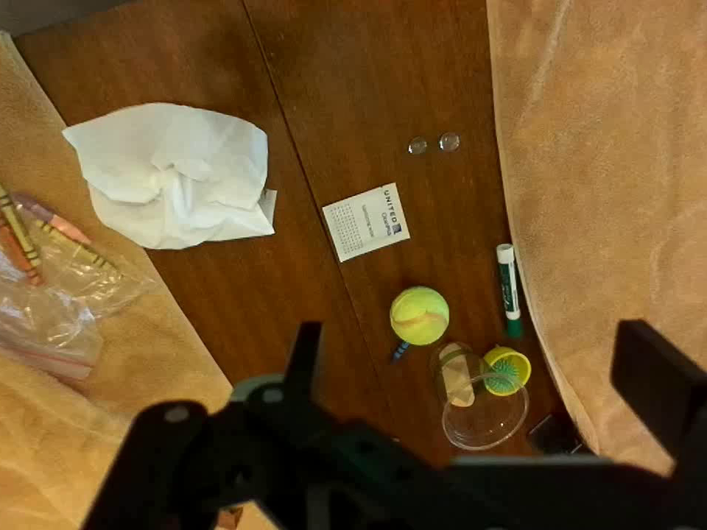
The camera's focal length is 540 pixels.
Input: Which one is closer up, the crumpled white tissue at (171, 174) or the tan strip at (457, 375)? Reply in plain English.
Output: Of the two, the crumpled white tissue at (171, 174) and the tan strip at (457, 375), the one nearest the camera is the crumpled white tissue.
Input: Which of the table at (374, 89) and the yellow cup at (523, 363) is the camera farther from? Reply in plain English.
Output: Out of the table at (374, 89) and the yellow cup at (523, 363), the one further from the camera is the yellow cup.
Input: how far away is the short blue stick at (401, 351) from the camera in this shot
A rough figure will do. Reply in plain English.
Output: Along the camera's viewing axis, the short blue stick at (401, 351) is 63 centimeters out.
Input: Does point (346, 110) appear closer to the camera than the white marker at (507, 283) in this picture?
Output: yep
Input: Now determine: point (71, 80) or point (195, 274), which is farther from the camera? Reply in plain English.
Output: As for point (71, 80) and point (195, 274), the farther away is point (195, 274).
